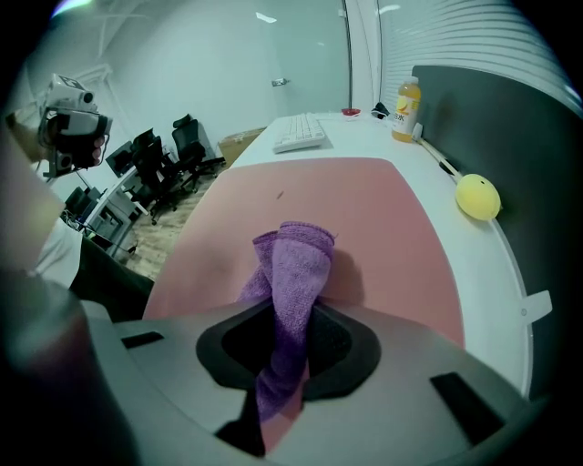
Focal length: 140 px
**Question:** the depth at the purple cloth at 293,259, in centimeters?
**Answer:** 9.9

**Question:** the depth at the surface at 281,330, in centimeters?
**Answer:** 8.2

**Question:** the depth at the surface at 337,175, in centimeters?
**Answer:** 23.1

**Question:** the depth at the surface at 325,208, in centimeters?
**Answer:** 18.7

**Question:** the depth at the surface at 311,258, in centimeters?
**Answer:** 9.8

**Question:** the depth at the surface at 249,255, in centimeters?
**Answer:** 16.2

